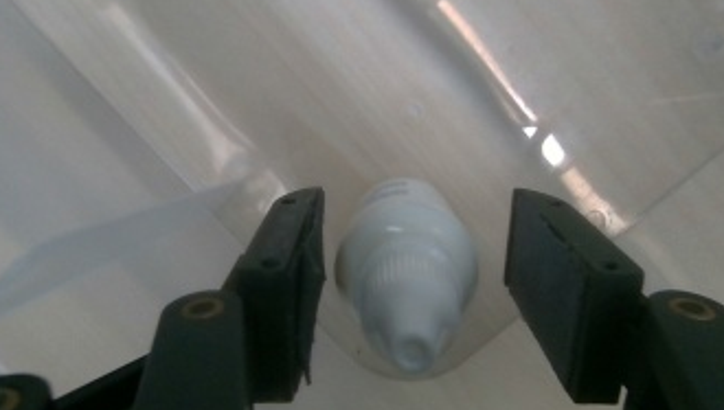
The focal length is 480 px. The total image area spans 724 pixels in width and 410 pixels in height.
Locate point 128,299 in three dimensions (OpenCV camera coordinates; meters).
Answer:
(-0.078, 0.031, 0.161)

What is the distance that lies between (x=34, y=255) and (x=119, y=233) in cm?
3.0

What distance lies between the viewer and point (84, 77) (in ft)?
0.484

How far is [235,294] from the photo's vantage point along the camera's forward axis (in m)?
0.071

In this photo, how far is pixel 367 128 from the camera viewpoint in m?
0.148

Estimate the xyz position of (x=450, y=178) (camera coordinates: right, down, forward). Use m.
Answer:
(0.028, -0.008, 0.150)

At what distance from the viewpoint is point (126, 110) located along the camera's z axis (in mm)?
149

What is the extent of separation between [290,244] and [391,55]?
8.5cm

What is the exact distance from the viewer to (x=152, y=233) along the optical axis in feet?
0.514

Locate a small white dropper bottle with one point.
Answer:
(406,270)

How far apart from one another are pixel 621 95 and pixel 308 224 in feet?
0.365

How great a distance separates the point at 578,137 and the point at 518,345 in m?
0.072

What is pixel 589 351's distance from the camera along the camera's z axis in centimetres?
7.5

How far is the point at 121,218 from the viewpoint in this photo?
0.512ft

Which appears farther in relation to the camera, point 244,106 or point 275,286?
point 244,106

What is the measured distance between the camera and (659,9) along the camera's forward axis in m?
0.139

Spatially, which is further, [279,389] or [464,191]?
[464,191]
